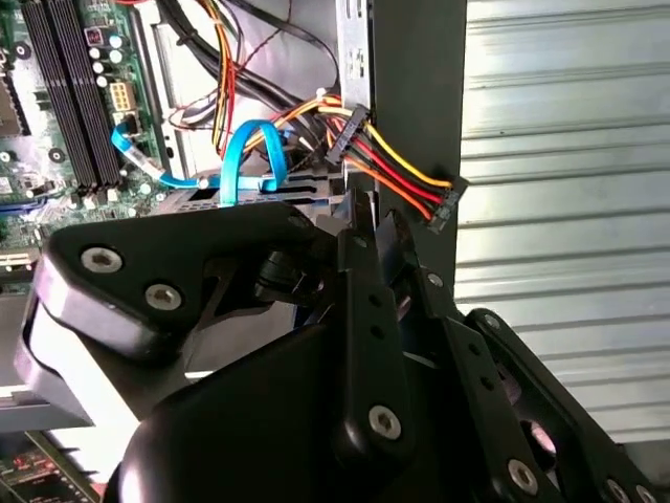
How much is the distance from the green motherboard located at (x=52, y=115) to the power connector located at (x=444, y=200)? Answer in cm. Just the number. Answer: 31.0
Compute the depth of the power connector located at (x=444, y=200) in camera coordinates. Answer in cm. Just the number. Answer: 16.5
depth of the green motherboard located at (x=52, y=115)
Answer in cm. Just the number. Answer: 31.3
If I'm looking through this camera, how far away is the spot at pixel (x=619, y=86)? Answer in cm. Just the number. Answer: 33.1
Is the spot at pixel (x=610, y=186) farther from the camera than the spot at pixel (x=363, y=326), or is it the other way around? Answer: spot at pixel (x=610, y=186)
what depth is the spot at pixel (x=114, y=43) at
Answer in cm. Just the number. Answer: 28.8
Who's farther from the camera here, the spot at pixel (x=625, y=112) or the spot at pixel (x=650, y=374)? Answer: spot at pixel (x=650, y=374)
